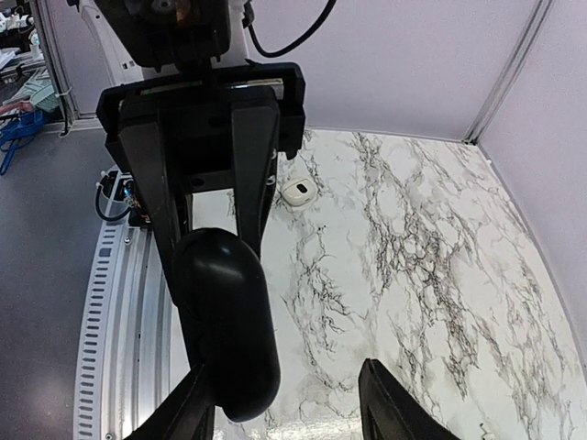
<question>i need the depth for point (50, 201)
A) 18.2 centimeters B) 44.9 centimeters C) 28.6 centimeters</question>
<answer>B)</answer>
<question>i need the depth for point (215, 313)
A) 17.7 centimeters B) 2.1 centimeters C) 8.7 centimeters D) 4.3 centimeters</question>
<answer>C)</answer>
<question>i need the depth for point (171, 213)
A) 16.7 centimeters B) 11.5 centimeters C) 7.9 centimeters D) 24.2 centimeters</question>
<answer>B)</answer>
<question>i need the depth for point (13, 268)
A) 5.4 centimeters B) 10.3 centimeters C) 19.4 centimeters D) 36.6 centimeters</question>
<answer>D)</answer>
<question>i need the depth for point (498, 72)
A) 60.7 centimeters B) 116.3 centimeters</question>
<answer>A)</answer>
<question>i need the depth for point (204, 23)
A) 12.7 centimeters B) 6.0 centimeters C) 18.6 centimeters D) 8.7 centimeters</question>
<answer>D)</answer>
